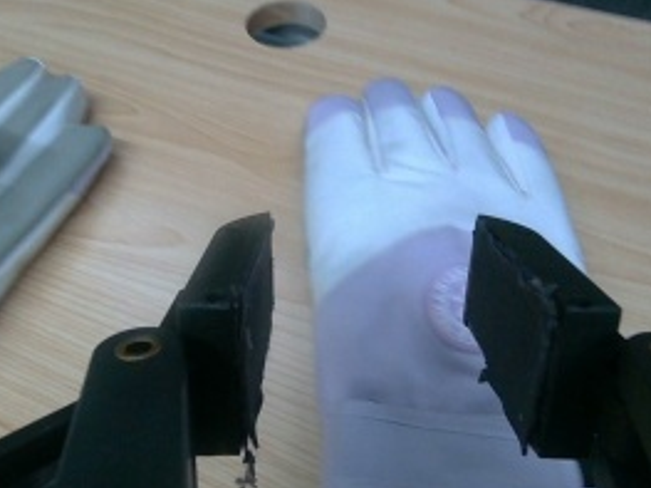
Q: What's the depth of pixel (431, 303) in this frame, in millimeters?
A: 174 mm
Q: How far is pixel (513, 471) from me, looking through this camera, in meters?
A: 0.151 m
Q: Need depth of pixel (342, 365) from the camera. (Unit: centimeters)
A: 17.1 cm
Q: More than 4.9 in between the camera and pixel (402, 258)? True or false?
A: True
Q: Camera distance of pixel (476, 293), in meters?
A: 0.098 m
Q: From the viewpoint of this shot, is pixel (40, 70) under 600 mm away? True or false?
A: True
